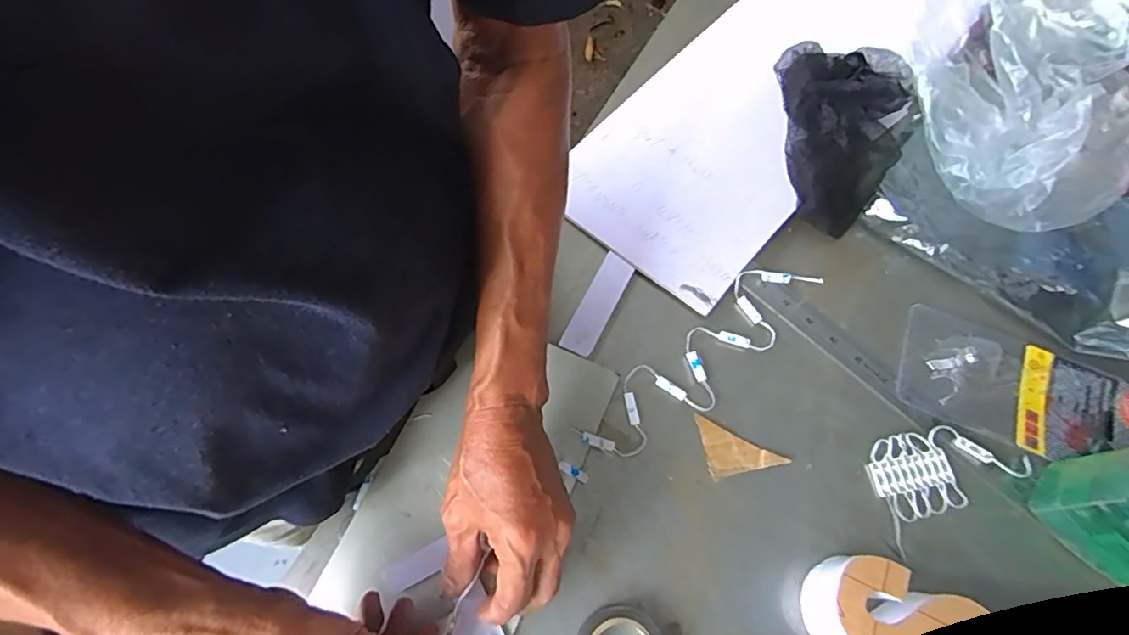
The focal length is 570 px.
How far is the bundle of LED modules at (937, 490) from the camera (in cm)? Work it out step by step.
Edge pixels: (895, 544), (1029, 457)
Actual span: about 12.8 cm
Apparent span = sqrt((1029 - 895)^2 + (544 - 457)^2) = 160 px
Depth = focal length * actual span / apparent span = 570 * 12.8 / 160 = 45.6 cm
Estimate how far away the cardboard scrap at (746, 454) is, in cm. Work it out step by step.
Edge pixels: (694, 414), (791, 463)
Actual span: about 8.6 cm
Apparent span = sqrt((791 - 694)^2 + (463 - 414)^2) = 109 px
Depth = focal length * actual span / apparent span = 570 * 8.6 / 109 = 45.0 cm
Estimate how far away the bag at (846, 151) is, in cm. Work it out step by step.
Edge pixels: (838, 52), (838, 238)
Actual span: about 18.1 cm
Apparent span = 238 - 52 = 186 px
Depth = focal length * actual span / apparent span = 570 * 18.1 / 186 = 55.5 cm
